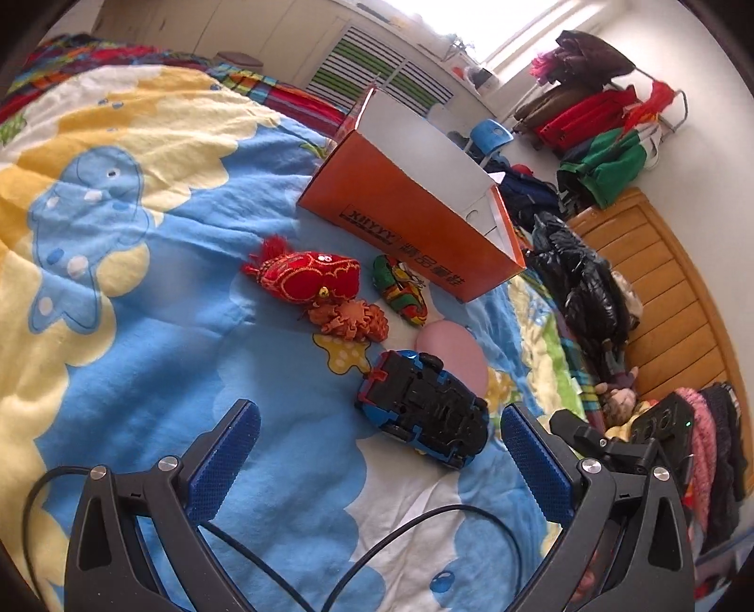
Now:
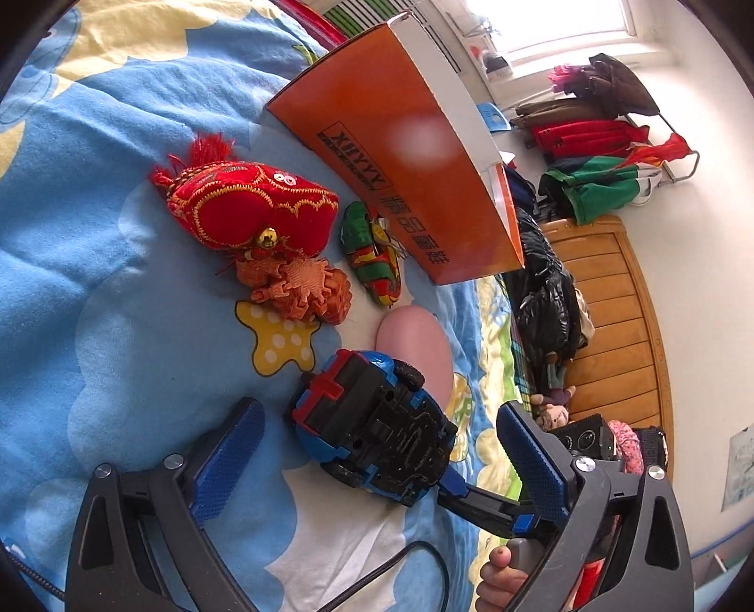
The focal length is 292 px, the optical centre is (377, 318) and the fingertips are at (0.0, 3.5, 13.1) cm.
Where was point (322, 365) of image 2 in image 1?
[373, 365]
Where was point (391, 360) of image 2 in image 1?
[417, 353]
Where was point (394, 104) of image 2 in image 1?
[381, 184]
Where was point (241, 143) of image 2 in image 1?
[291, 237]
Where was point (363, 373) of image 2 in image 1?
[398, 362]
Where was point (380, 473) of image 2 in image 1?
[424, 433]
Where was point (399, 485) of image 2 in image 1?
[444, 446]
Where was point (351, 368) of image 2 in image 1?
[390, 361]
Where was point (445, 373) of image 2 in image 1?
[479, 368]
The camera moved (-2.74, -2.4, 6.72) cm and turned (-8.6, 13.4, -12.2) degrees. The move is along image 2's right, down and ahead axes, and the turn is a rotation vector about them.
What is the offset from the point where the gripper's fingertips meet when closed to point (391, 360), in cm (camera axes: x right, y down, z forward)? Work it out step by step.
In image 1: (417, 353)
Lens distortion: small
Without the rotation = (417, 353) rotated by (8.6, -13.4, 12.2) degrees = (345, 309)
Disparity in y = 309 - 360 = -51 px
Pixels from centre = 309 - 318 = -9 px
Depth = (focal length * move down - pixels from centre * move ahead) / disparity = (292 * (-2.4) - (-9) * 6.72) / (-51) = (-700.8 - (-60.48)) / (-51) = -640.32 / (-51) = 12.6 cm
Right of the camera = (x - centre x) * depth / focal length = (391 - 377) * 12.6 / 292 = 0.6 cm
Down from the camera = (y - centre y) * depth / focal length = (360 - 318) * 12.6 / 292 = 1.8 cm
From the fingertips = (right, down, depth) - fingertips = (0.6, 1.8, 12.6) - (0.0, 3.5, 13.1) = (0.6, -1.7, -0.5) cm
Between the fingers? maybe
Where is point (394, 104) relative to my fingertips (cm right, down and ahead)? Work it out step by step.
In image 1: (381, 184)
Lens distortion: large, but it mostly cancels out here
Without the rotation = (381, 184) rotated by (8.6, -13.4, 12.2) degrees = (346, 121)
Disparity in x = 346 - 394 = -48 px
Pixels from centre = 346 - 377 = -31 px
Depth = (focal length * move right - pixels from centre * move ahead) / disparity = (292 * (-2.74) - (-31) * 6.72) / (-48) = (-800.08 - (-208.32)) / (-48) = -591.76 / (-48) = 12.3 cm
Right of the camera: about 0.9 cm
Down from the camera: about -11.3 cm
From the fingertips = (right, down, depth) - fingertips = (0.9, -11.3, 12.3) - (0.0, 3.5, 13.1) = (0.9, -14.8, -0.8) cm
Between the fingers? no
